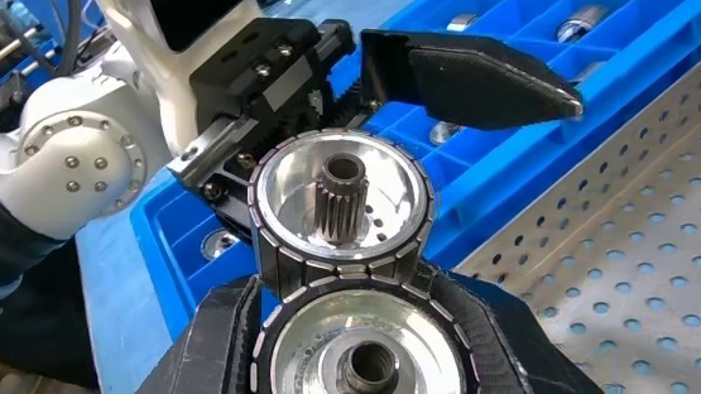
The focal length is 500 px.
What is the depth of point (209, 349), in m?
0.075
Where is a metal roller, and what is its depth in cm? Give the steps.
Location: (340, 202)
Endpoints: (251, 221), (432, 194)
Size in pixels = sqrt((432 - 251)^2 + (221 - 194)^2) = 183 px
True size: about 3.5 cm
Depth = focal length * true size / size in pixels = 500 * 3.5 / 183 = 9.6 cm
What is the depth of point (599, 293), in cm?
22.5
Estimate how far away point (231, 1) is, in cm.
14.8
